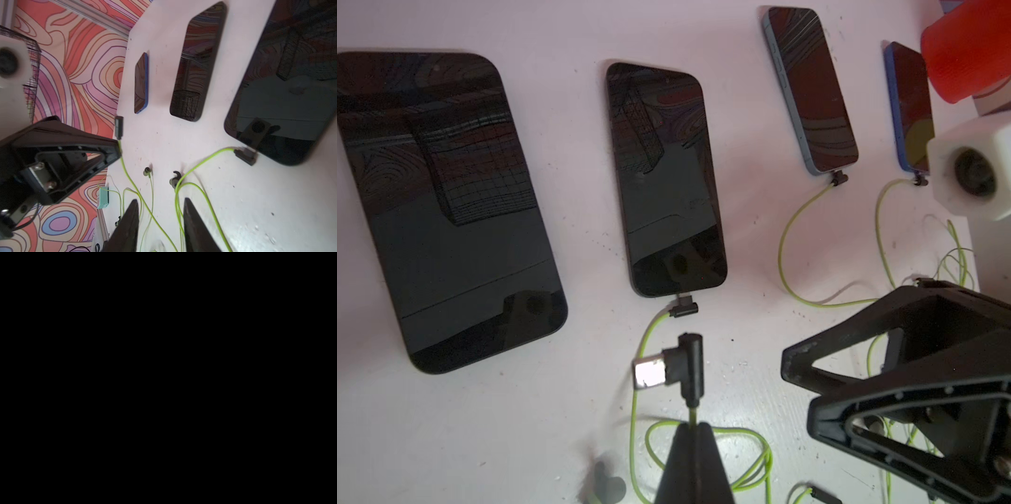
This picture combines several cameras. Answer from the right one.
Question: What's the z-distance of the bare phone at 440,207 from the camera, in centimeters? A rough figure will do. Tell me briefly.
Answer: The bare phone at 440,207 lies at roughly 16 cm from the camera.

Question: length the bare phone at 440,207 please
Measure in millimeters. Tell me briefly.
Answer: The estimate for the length of the bare phone at 440,207 is 151 mm.

